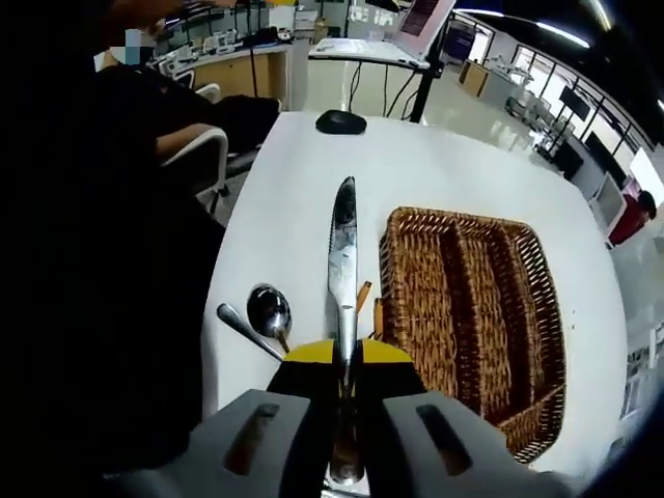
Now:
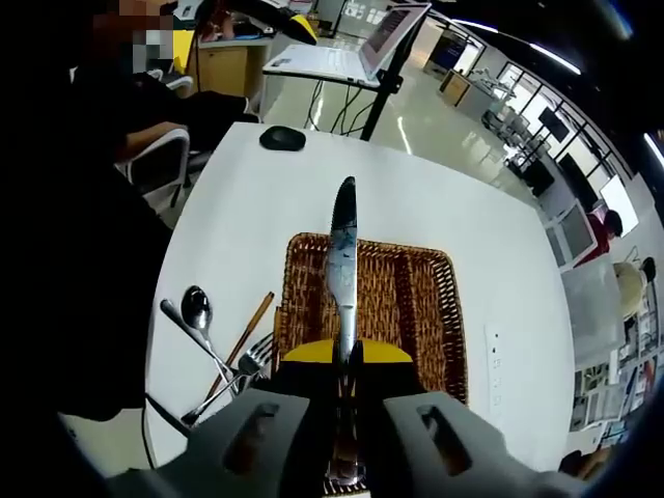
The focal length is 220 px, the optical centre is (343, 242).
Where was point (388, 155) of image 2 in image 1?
[449, 137]
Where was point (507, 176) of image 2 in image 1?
[538, 162]
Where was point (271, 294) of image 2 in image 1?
[367, 283]
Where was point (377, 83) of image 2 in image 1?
[427, 64]
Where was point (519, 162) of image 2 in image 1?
[547, 147]
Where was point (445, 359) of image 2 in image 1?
[540, 338]
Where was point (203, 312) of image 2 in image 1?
[279, 315]
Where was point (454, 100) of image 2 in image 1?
[476, 90]
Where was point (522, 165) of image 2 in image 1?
[550, 149]
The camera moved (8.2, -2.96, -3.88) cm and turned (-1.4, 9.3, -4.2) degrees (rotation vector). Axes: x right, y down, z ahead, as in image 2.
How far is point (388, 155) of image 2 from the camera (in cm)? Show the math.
Match in image 1: (449, 137)
Lens distortion: too large to triangulate
Depth ~ 52.0 cm
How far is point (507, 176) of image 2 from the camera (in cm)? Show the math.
Match in image 1: (538, 162)
Lens distortion: too large to triangulate
Depth ~ 278.7 cm
